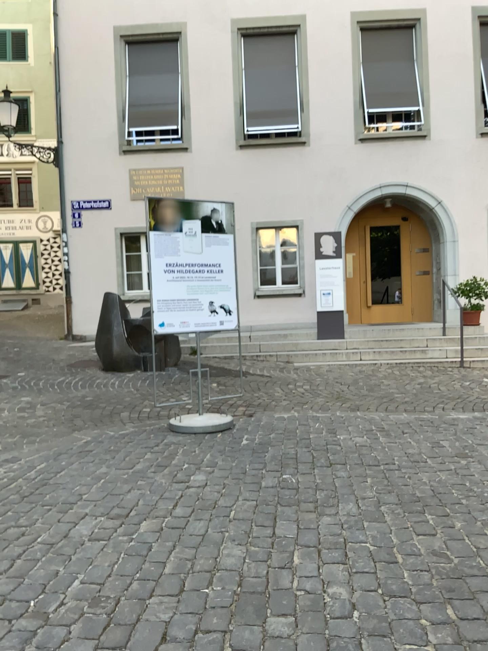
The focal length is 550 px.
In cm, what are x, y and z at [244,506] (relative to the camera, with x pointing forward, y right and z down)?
(310, 1, 106)

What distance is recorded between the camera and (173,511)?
3.04m

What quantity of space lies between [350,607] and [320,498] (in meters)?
1.08

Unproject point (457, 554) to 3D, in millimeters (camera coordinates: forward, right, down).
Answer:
(2512, 988, 1086)

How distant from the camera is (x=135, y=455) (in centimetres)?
409

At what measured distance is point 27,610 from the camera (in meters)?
2.14

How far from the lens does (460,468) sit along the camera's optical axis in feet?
12.0

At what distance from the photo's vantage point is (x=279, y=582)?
90.4 inches

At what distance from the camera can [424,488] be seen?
10.9 feet

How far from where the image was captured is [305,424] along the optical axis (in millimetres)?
4871

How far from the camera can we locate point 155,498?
3223 millimetres

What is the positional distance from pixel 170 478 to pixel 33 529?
38.0 inches

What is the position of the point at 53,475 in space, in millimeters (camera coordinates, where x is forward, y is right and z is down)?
(3639, -1264, 1048)

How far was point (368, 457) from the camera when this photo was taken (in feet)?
12.9

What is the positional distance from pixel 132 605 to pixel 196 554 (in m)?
0.44
